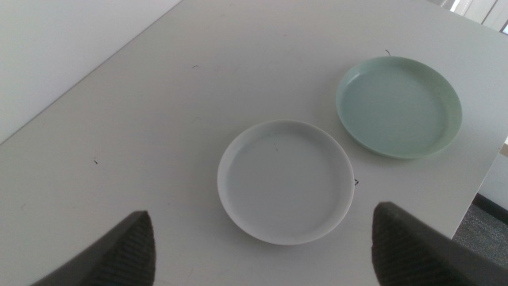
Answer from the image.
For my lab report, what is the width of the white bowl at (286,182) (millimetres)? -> 188 millimetres
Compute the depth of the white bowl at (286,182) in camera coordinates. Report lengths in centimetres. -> 52 centimetres
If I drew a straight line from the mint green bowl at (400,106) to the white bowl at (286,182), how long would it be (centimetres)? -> 22 centimetres
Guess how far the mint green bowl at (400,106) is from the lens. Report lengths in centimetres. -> 57 centimetres
